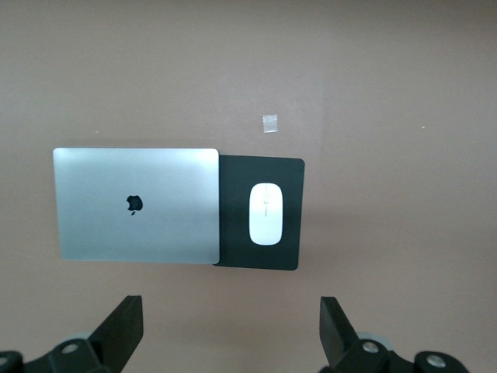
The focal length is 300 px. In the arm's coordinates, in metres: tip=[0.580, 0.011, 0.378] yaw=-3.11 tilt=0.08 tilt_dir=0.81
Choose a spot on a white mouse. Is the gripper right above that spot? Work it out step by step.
White mouse: at (266, 196)
Where the gripper would land: (257, 193)
Error right in the image: about 0.016 m
Error up in the image: about -0.005 m
Image right, in the arm's axes = (cos(yaw), sin(yaw)) = (cos(-3.11), sin(-3.11)) = (-1.000, -0.032)
Image up, in the arm's axes = (-sin(yaw), cos(yaw)) = (0.032, -1.000)
Move = error right * image right + error up * image up = 0.016 * (-1.000, -0.032) + (-0.005) * (0.032, -1.000) = (-0.016, 0.004) m
Target = tip + move = (0.580, 0.011) + (-0.016, 0.004) = (0.564, 0.015) m
Length of the move = sqrt((-0.016)^2 + 0.004^2) = 0.016 m
Lined up (within 0.02 m)? 0.016 < 0.02, so yes
